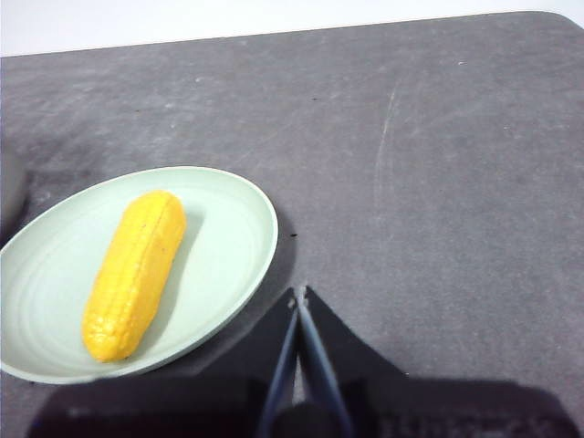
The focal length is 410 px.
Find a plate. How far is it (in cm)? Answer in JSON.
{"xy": [51, 260], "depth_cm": 31.0}
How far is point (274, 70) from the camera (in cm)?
59.0
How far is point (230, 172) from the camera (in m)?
0.396
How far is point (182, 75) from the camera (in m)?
0.612
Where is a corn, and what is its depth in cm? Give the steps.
Location: (122, 303)
Edges: (102, 265), (163, 287)
Span in the image = √((163 - 102)² + (287 - 265)²) = 65 px
Real span ≈ 3.9 cm
Distance from the camera = focal length · real span / span in the image = 410 · 3.9 / 65 = 24.6 cm
